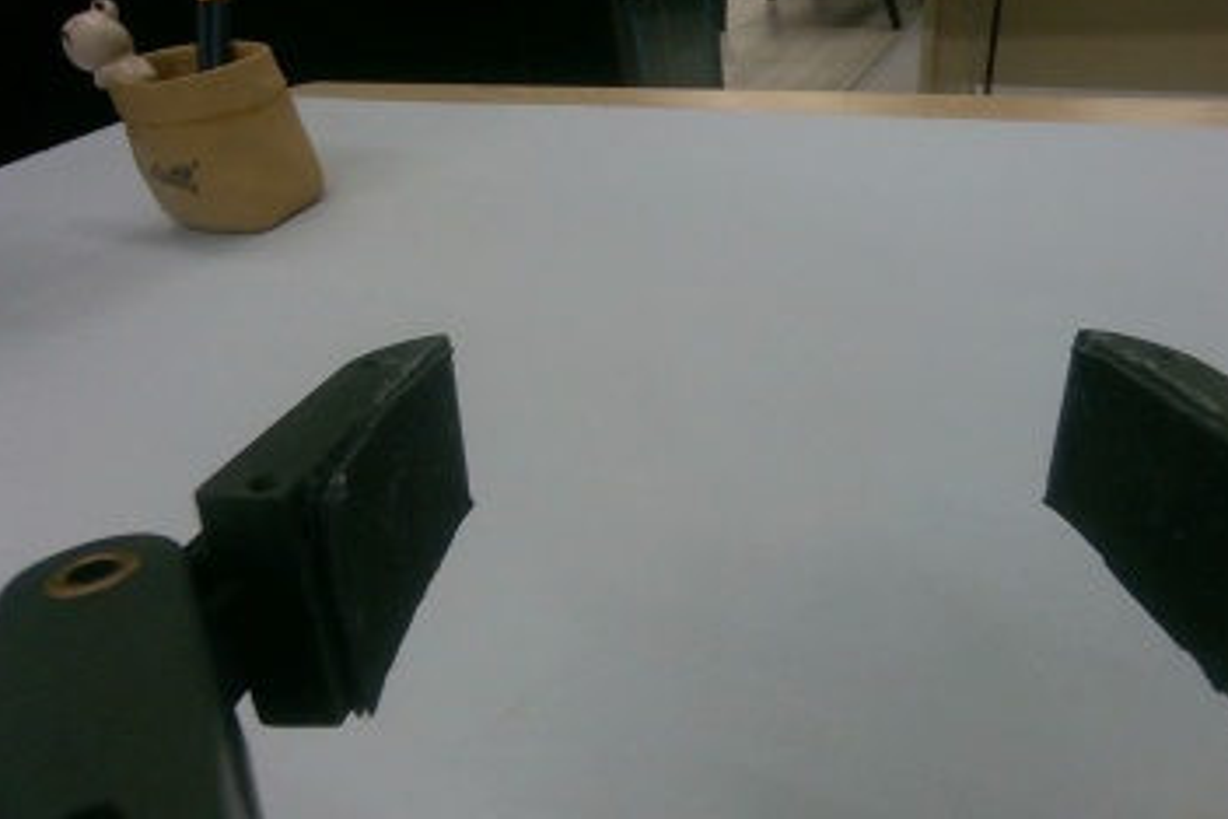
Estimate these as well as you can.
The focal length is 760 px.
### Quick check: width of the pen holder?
Approximately 7.7 cm.

